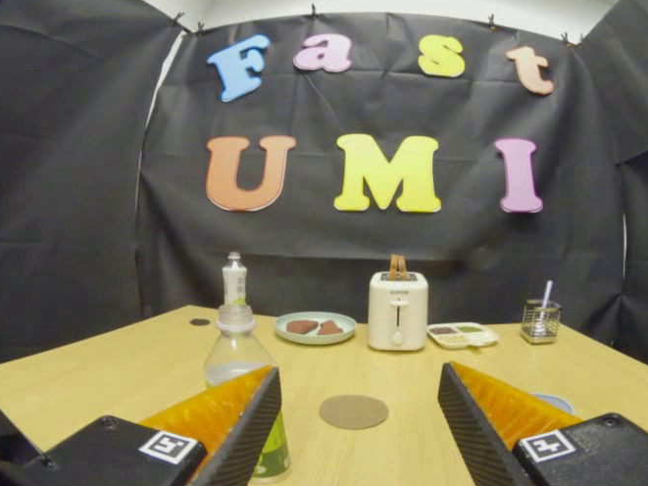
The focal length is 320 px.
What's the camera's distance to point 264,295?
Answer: 960 millimetres
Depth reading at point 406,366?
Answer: 523 millimetres
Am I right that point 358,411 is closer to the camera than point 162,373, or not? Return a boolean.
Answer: True
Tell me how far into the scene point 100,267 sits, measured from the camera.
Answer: 786 millimetres
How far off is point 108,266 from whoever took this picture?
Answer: 816 millimetres
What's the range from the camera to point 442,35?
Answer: 913 millimetres
